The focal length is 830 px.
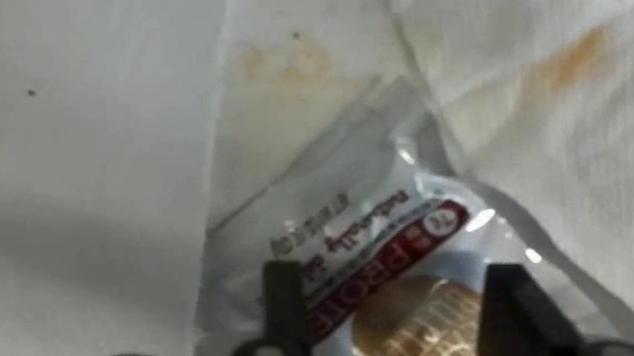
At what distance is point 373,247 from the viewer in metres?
0.179

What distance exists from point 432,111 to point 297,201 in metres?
0.035

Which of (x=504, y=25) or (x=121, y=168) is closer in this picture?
(x=504, y=25)

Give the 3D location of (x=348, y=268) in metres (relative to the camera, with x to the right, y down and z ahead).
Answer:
(0.007, 0.020, 0.181)

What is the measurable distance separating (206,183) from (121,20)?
1.56 inches

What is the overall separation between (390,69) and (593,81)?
0.038m

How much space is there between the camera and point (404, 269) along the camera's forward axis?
0.590 feet

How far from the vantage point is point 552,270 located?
186 millimetres

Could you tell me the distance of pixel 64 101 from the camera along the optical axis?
17.6 centimetres

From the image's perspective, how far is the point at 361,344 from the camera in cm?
18.4

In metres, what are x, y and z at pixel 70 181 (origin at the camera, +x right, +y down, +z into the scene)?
(-0.056, 0.001, 0.186)

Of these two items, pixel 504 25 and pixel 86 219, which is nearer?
pixel 504 25

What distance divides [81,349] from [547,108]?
12.8 centimetres

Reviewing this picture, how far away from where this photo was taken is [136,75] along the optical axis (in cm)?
17.2

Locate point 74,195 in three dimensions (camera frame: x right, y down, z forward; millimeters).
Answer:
(-56, 4, 188)

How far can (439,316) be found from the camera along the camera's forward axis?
0.182 meters

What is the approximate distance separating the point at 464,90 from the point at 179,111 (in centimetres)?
5.8

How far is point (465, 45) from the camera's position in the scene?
164 mm

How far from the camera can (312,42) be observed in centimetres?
16.6

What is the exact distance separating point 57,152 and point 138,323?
0.050 meters

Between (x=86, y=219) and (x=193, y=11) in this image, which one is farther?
(x=86, y=219)
